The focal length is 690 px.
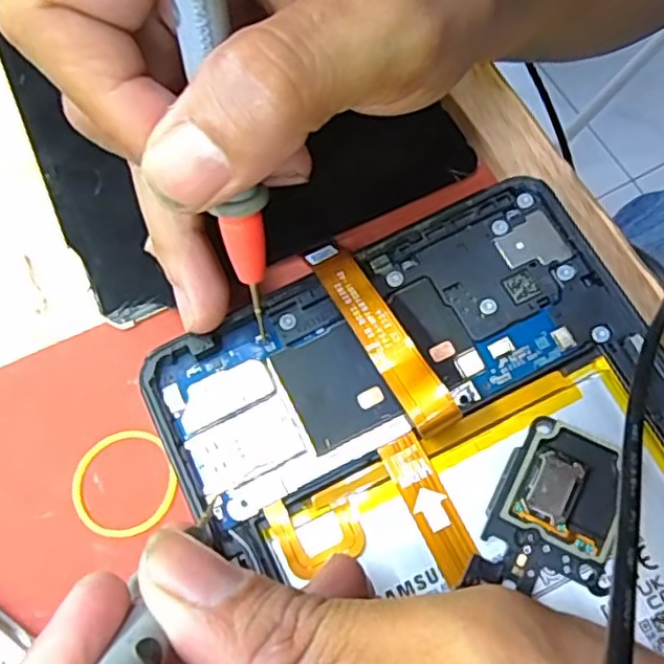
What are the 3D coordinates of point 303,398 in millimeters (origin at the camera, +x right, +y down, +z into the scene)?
(-7, 18, 180)

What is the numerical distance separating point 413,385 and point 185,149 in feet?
0.25

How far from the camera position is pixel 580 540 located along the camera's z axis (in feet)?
0.52

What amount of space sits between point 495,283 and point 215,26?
0.313ft

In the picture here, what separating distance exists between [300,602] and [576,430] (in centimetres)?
8.5

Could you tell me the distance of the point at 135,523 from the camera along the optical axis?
17.5cm

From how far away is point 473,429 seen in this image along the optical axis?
6.77 inches

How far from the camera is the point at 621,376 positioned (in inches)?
6.80

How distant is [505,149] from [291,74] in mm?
111

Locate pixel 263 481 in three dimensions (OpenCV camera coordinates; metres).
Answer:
(-0.017, 0.038, 0.172)

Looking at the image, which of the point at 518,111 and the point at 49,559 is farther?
the point at 518,111

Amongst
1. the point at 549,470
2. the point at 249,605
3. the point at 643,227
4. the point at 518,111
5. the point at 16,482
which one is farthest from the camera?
the point at 643,227

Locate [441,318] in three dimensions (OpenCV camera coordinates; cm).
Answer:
(2.9, -0.3, 18.3)

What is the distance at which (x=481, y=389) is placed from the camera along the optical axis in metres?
0.18

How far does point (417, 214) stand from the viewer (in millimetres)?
201

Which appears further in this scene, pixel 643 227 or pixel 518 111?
pixel 643 227

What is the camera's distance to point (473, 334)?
18.1 cm

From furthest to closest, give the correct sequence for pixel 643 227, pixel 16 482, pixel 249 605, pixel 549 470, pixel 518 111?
pixel 643 227 > pixel 518 111 > pixel 16 482 > pixel 549 470 > pixel 249 605

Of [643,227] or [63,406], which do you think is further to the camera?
[643,227]

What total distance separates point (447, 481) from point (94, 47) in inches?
4.75

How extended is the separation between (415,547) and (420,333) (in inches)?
2.17

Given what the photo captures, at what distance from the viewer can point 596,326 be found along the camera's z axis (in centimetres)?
17.8

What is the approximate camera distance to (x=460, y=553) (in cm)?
16.0
